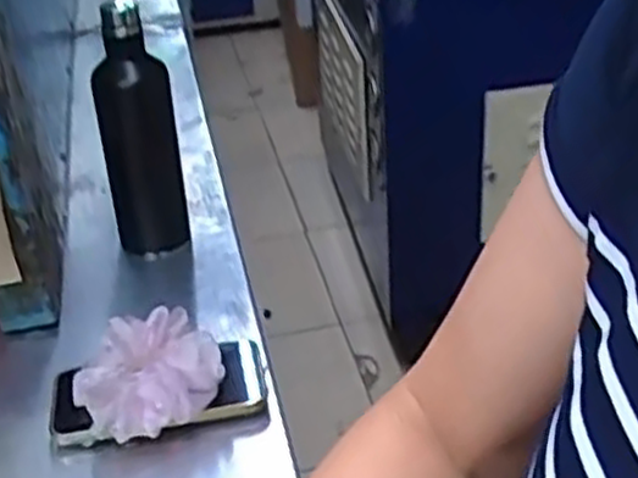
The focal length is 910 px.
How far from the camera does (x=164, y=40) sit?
1600 millimetres

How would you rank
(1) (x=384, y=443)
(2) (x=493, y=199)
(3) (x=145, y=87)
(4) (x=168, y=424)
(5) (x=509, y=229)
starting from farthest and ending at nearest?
1. (2) (x=493, y=199)
2. (3) (x=145, y=87)
3. (4) (x=168, y=424)
4. (1) (x=384, y=443)
5. (5) (x=509, y=229)

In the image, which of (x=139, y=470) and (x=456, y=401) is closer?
(x=456, y=401)

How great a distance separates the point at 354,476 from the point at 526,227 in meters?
0.141

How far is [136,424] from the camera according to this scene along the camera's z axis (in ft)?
2.237

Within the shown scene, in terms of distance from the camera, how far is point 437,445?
41.1cm

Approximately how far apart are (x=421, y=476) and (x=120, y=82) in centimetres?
58.0

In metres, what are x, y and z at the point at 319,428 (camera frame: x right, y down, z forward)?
(0.000, 0.380, 1.839)

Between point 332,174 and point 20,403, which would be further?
point 332,174

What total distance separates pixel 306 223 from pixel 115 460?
178.3 centimetres

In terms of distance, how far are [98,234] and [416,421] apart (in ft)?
2.324

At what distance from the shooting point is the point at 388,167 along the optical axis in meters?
1.770

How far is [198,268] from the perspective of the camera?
2.962 feet

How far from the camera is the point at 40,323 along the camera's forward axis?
82.0cm

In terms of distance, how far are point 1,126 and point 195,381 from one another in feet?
0.848

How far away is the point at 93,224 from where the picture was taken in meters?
1.048

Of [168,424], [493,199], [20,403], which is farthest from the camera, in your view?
[493,199]

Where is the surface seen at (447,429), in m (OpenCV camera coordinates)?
(0.057, 0.085, 0.409)

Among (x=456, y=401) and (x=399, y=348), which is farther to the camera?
(x=399, y=348)

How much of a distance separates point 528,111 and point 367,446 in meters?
1.457

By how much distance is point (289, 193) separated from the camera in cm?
254.2

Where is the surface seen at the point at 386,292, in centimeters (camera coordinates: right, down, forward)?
(13.7, 10.8, 187.5)

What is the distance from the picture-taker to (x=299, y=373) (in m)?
1.937
